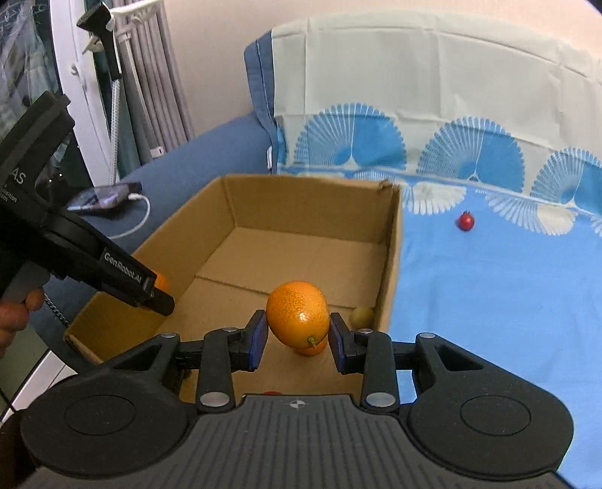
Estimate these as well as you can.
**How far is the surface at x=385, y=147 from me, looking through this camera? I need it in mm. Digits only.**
595

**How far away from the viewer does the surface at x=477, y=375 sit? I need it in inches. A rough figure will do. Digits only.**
2

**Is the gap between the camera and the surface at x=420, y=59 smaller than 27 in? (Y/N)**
Y

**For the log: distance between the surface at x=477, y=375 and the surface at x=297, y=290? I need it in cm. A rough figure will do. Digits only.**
9

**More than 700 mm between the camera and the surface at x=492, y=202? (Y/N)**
N

